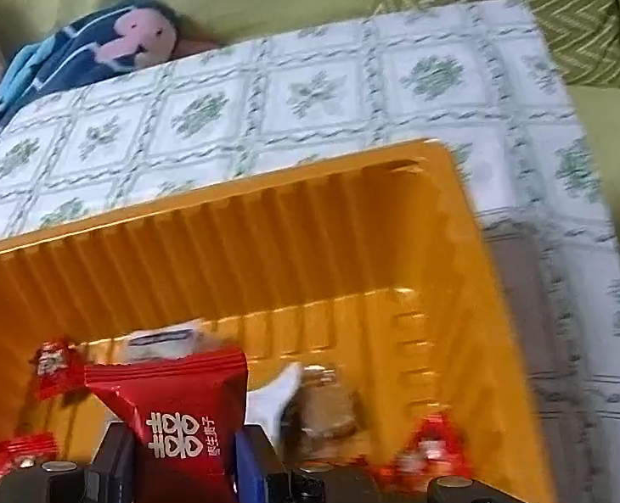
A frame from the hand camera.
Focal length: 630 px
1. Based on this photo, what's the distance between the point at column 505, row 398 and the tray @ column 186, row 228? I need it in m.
0.17
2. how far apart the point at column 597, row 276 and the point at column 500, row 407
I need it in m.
0.15
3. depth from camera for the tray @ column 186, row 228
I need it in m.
0.30
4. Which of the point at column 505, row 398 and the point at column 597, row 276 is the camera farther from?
point at column 597, row 276
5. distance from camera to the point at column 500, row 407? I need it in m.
0.19
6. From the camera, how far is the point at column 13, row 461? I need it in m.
0.25
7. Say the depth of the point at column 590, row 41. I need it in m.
0.90
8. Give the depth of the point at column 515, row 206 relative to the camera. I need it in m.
0.34
